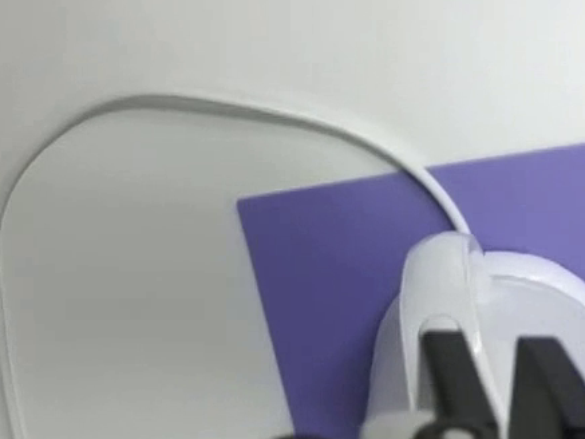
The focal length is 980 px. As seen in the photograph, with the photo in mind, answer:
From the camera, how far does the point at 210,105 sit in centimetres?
52.2

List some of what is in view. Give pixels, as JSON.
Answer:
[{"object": "white cord", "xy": [4, 368]}, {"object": "kettle", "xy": [565, 328]}]

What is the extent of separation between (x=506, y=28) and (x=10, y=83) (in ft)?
0.864

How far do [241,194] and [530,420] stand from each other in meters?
0.385

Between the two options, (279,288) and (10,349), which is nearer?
(279,288)

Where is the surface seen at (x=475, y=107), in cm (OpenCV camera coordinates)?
(9.2, -5.5, 49.5)

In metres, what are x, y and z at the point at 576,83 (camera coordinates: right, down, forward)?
(0.139, -0.066, 0.482)

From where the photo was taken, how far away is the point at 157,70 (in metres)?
0.521

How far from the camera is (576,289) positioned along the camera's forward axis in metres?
0.502

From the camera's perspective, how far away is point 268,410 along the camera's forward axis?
58.1cm

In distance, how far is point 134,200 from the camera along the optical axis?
0.549 metres

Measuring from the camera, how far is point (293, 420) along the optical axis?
57.9 centimetres

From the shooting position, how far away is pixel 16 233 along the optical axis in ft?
1.876

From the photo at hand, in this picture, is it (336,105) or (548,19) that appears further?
(336,105)

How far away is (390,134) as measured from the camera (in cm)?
50.8

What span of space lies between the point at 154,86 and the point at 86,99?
0.040 meters

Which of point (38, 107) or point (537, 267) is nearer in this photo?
point (537, 267)

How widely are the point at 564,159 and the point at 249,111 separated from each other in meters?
0.163
